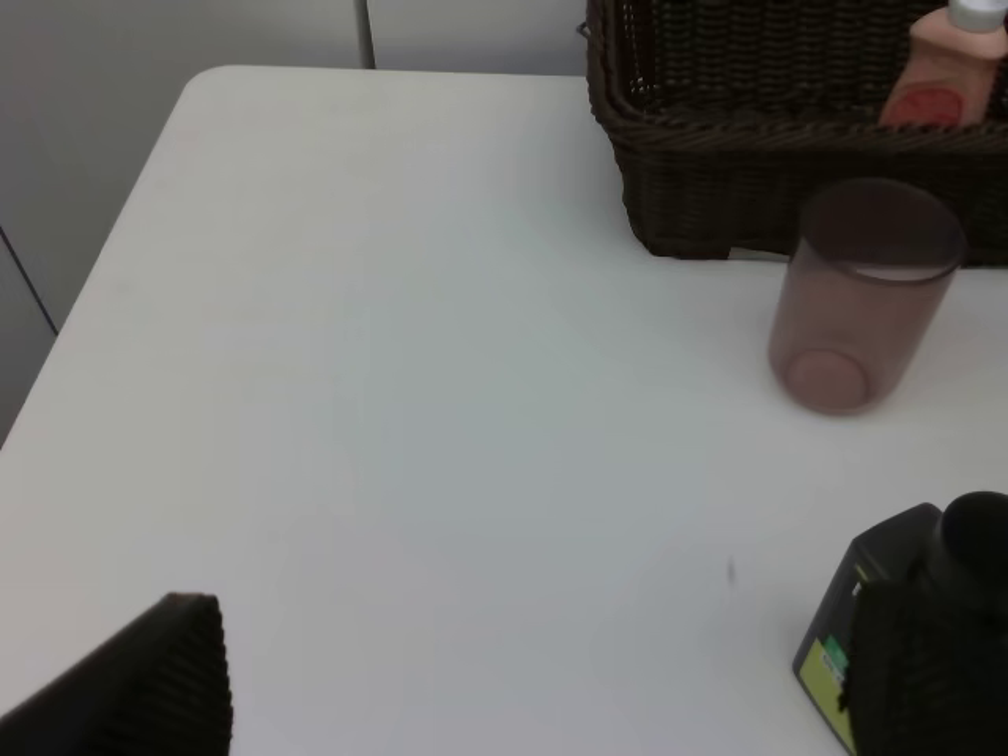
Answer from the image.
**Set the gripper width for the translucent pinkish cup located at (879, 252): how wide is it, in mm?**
63 mm wide.

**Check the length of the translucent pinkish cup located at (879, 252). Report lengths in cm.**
Best guess, 10.9 cm.

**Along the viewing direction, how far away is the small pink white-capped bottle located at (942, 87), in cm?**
Looks like 50.8 cm.

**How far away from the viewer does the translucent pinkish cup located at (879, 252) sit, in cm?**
Roughly 40.1 cm from the viewpoint.

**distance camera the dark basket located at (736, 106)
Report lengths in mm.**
Maybe 608 mm.

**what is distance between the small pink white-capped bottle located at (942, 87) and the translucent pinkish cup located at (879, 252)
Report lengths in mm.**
About 164 mm apart.

